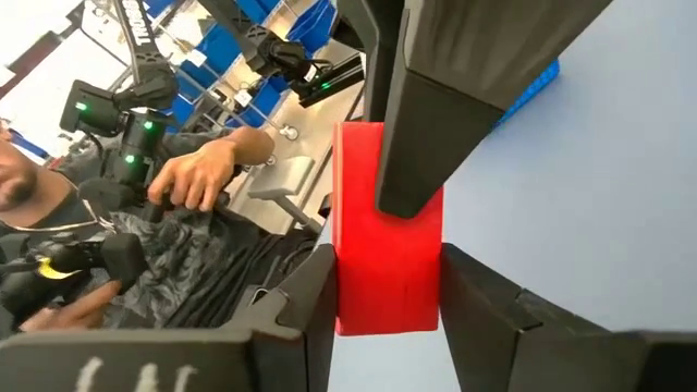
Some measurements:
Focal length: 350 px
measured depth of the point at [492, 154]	313 millimetres
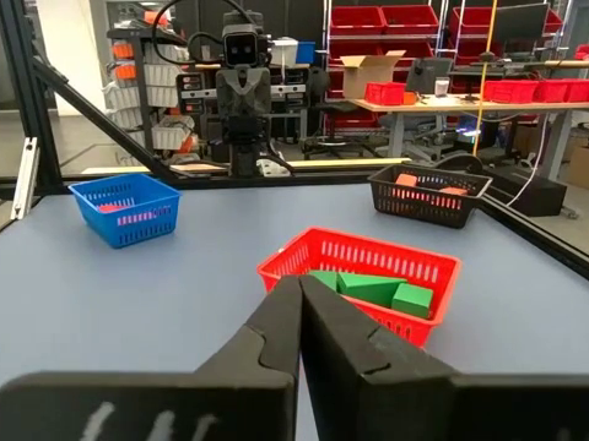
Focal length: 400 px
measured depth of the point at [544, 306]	403 millimetres
